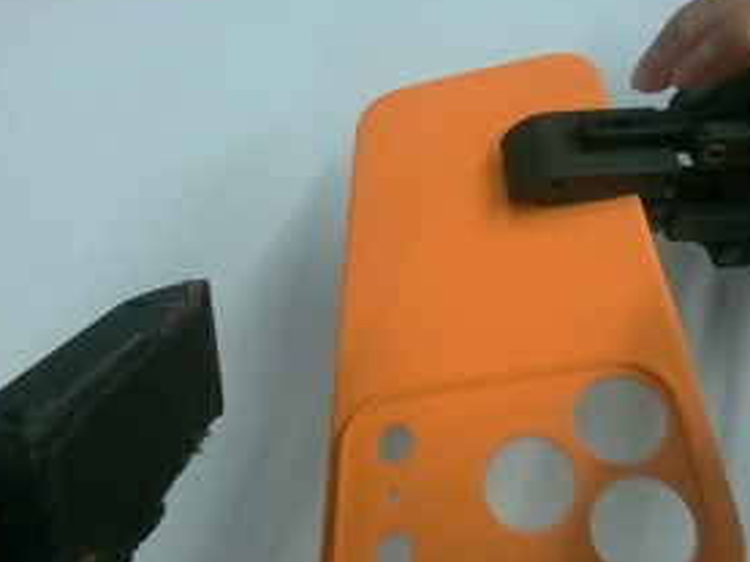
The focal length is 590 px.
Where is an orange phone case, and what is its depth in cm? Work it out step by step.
Pixel: (506, 305)
Edge pixels: (343, 321), (677, 321)
Size in pixels = 677 - 343 = 334 px
Actual size ≈ 7.0 cm
Depth = focal length * actual size / size in pixels = 590 * 7.0 / 334 = 12.4 cm
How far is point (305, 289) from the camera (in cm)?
23.6
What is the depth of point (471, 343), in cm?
12.3
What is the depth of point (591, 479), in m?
0.106
